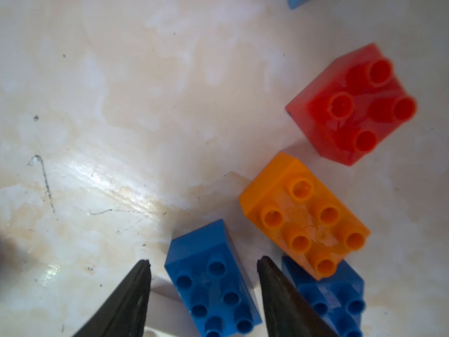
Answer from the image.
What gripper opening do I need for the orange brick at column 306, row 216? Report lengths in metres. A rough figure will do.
0.03 m wide.
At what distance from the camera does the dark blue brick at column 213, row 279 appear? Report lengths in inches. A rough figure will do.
Roughly 3 in from the viewpoint.
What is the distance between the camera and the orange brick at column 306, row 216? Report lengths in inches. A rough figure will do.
I'd say 3 in.
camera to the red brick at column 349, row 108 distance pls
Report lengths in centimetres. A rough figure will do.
Close to 7 cm.
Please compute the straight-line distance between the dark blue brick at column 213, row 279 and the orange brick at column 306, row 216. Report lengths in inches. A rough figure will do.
~2 in
